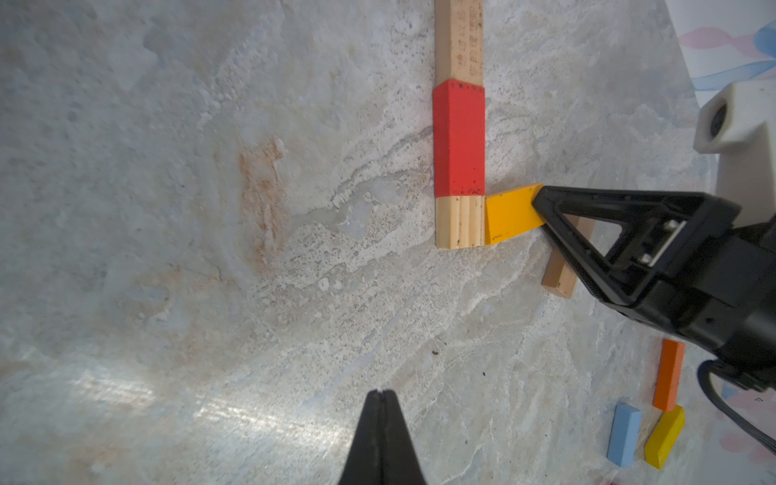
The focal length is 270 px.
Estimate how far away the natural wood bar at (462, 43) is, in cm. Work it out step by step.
True span ≈ 2.8 cm
Edges: (435, 43), (483, 43)
Span in the image = 483 − 435 = 48 px
Depth = focal length × true span / span in the image = 270 × 2.8 / 48 = 15.8 cm
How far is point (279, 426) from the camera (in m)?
0.136
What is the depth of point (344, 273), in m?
0.146
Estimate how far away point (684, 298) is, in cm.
14.2
